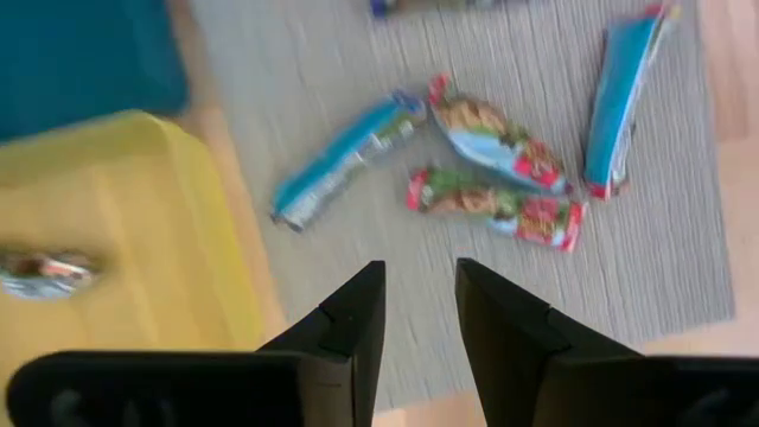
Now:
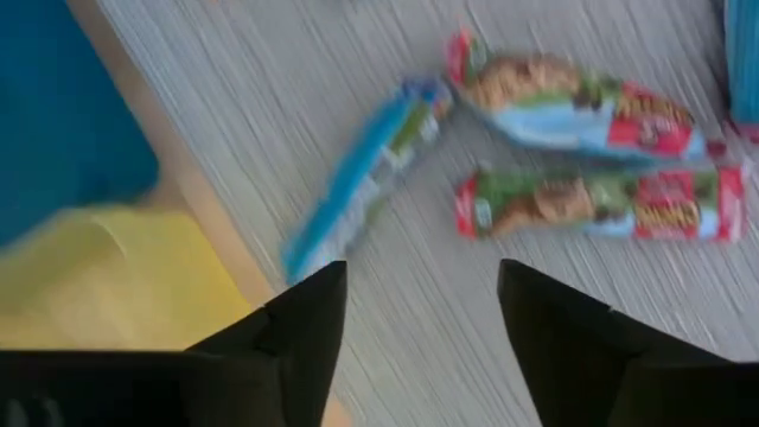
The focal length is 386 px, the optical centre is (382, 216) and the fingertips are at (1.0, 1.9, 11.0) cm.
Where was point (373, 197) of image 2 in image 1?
[356, 166]
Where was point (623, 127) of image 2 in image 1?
[524, 163]
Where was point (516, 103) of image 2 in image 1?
[466, 129]
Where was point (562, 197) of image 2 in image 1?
[478, 197]
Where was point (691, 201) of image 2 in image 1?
[553, 221]
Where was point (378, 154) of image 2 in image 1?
[367, 137]
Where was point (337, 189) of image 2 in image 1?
[331, 153]
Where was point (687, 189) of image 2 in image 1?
[551, 212]
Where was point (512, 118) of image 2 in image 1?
[461, 137]
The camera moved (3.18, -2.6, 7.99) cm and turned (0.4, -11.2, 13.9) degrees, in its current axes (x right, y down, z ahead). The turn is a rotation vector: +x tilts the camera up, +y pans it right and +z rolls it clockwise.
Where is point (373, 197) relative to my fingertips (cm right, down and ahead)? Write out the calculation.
In image 1: (356, 166)
Lens distortion: small
Without the rotation = (356, 166) rotated by (-0.4, 11.2, -13.9) degrees = (420, 167)
Parallax in x = 420 - 373 = 47 px
Pixels from centre = 420 - 382 = 38 px
Depth = (focal length * move right - pixels from centre * move ahead) / parallax = (386 * 3.18 - 38 * 7.99) / 47 = (1227.48 - 303.62) / 47 = 923.86 / 47 = 19.7 cm
Right of the camera = (x - centre x) * depth / focal length = (373 - 382) * 19.7 / 386 = -0.5 cm
Down from the camera = (y - centre y) * depth / focal length = (197 - 216) * 19.7 / 386 = -1.0 cm
From the fingertips = (right, down, depth) - fingertips = (-0.5, -1.0, 19.7) - (1.0, 1.9, 11.0) = (-1.5, -2.9, 8.7) cm
If I closed now, would that point be between the fingertips? no
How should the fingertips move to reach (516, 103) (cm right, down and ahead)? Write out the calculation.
In image 1: (466, 129)
Lens distortion: small
Without the rotation = (466, 129) rotated by (-0.4, 11.2, -13.9) degrees = (523, 99)
Parallax in x = 523 - 516 = 7 px, too small to triangulate
Estimated depth ≈ 17.9 cm
Right of the camera = (x - centre x) * depth / focal length = (516 - 382) * 17.9 / 386 = 6.2 cm
Down from the camera = (y - centre y) * depth / focal length = (103 - 216) * 17.9 / 386 = -5.2 cm
From the fingertips = (right, down, depth) - fingertips = (6.2, -5.2, 17.9) - (1.0, 1.9, 11.0) = (5.2, -7.1, 6.9) cm
If I closed now, would that point be between the fingertips? no
